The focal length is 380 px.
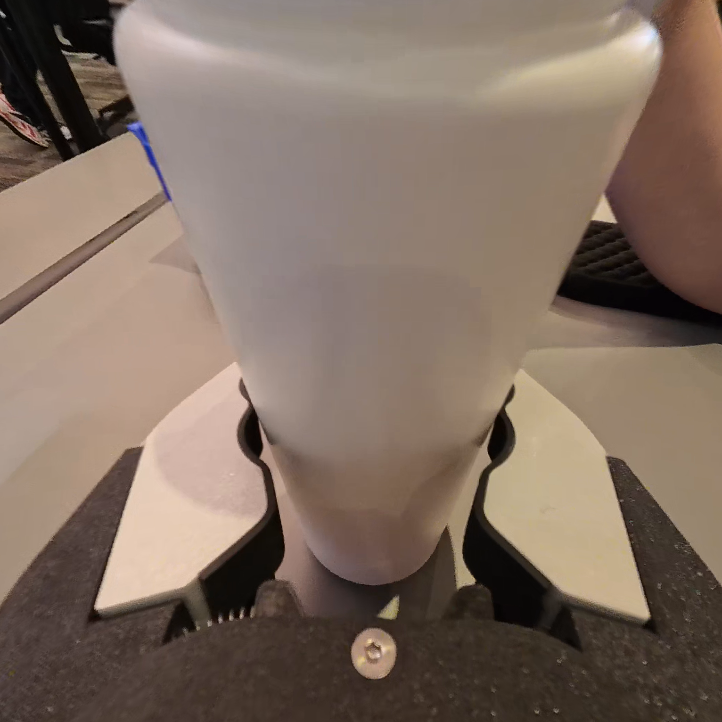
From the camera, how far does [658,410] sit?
0.784 feet

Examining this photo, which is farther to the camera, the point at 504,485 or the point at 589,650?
the point at 504,485

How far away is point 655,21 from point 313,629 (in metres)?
0.274

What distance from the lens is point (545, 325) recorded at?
0.980 feet

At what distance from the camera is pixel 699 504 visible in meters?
0.193

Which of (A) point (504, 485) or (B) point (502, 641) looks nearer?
(B) point (502, 641)

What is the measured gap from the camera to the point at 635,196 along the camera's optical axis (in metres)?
0.237

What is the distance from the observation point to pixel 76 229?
397mm

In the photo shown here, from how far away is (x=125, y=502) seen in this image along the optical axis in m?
0.074

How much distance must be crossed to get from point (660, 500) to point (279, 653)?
0.232 m

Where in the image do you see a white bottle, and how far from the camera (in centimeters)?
(376, 227), 4.5 centimeters

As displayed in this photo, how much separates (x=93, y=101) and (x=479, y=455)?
4274 mm

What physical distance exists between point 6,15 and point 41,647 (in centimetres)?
285.8

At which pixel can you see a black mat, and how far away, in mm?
(611,267), 324 mm

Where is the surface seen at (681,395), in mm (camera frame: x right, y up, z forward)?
(221, -25, 248)

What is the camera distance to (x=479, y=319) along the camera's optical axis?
0.056 m

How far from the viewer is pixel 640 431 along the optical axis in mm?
227

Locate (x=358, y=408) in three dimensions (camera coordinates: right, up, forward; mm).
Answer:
(0, -9, 68)
